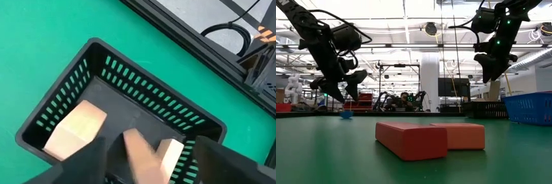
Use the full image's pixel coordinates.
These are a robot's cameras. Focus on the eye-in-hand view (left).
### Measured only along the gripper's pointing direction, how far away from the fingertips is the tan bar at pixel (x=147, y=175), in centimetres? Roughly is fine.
6

